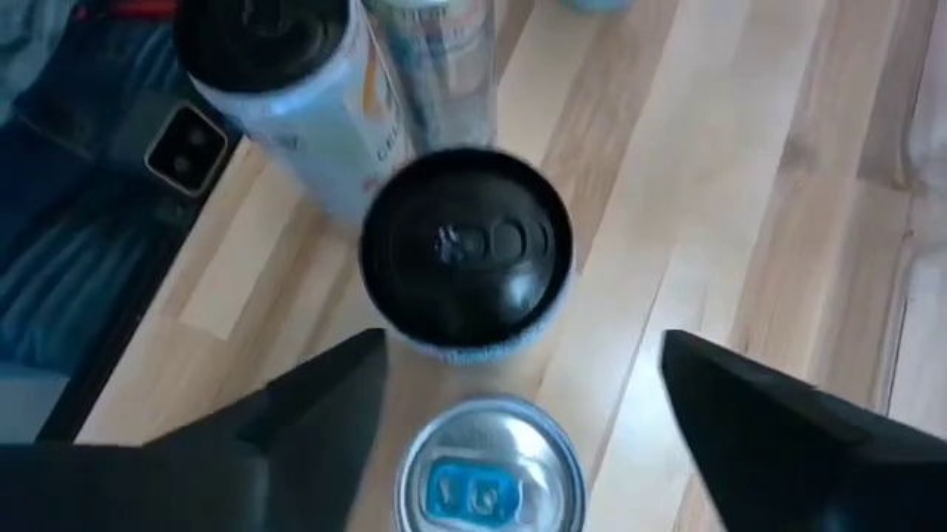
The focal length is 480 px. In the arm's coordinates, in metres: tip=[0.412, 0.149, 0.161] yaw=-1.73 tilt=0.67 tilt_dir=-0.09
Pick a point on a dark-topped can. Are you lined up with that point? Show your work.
Dark-topped can: at (466, 253)
Going straight down, the gripper lands at: (525, 354)
Error right in the image ≈ -0.014 m
Error up in the image ≈ 0.024 m
Image right, in the arm's axes = (cos(yaw), sin(yaw)) = (cos(-1.73), sin(-1.73)) = (-0.159, -0.987)
Image up, in the arm's axes = (-sin(yaw), cos(yaw)) = (0.987, -0.159)
Move = error right × image right + error up × image up = -0.014 × (-0.159, -0.987) + 0.024 × (0.987, -0.159) = (0.026, 0.010) m
Goal = tip + move = (0.412, 0.149) + (0.026, 0.010) = (0.438, 0.159) m
Distance to move = √(0.026² + 0.010²) = 0.028 m
Lined up (within 0.02 m)? 0.028 ≥ 0.02, so no
